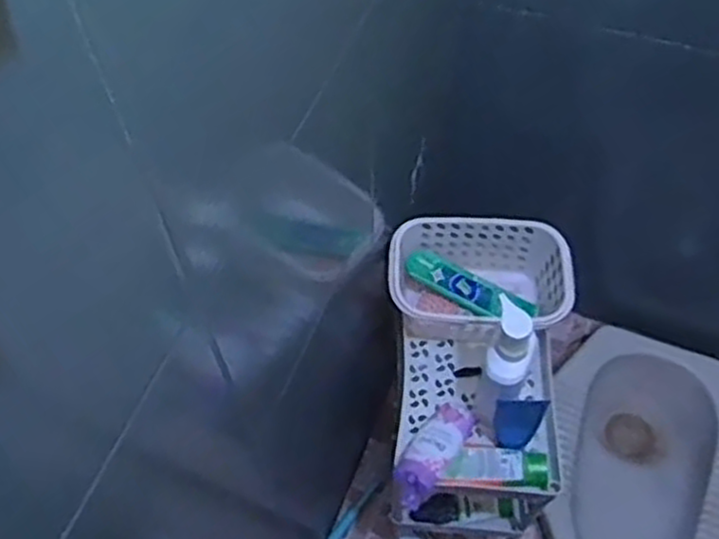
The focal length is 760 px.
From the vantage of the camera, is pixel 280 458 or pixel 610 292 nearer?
pixel 280 458

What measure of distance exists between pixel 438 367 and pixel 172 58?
57.5cm

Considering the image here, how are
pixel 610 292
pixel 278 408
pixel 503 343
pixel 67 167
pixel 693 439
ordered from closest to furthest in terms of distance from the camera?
pixel 503 343
pixel 67 167
pixel 278 408
pixel 693 439
pixel 610 292

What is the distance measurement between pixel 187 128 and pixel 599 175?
91.7 centimetres

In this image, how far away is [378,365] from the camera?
147.5 cm

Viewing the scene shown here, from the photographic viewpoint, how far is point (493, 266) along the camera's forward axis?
3.650 feet

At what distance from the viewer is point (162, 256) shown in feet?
3.475

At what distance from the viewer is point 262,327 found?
3.681 feet

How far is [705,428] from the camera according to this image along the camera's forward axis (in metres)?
1.557

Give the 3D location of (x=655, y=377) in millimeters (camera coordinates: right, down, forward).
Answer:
(591, 213, 1595)

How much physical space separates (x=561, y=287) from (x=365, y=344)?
1.623 feet

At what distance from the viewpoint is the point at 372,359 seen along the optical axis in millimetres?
1466

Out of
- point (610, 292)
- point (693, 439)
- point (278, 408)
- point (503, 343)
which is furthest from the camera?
point (610, 292)

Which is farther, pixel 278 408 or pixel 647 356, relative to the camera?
pixel 647 356

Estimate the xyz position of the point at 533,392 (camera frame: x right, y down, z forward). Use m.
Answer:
(0.232, 0.164, 1.057)

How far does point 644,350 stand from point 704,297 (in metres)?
0.215

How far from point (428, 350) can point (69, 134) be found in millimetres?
582

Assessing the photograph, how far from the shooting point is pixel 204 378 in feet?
3.689

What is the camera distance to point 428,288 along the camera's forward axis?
1.078 meters

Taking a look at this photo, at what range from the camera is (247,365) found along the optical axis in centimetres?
113.5

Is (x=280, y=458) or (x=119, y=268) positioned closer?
(x=119, y=268)

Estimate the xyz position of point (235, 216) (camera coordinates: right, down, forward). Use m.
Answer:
(-0.182, -0.078, 1.085)

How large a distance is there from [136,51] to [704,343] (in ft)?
4.543
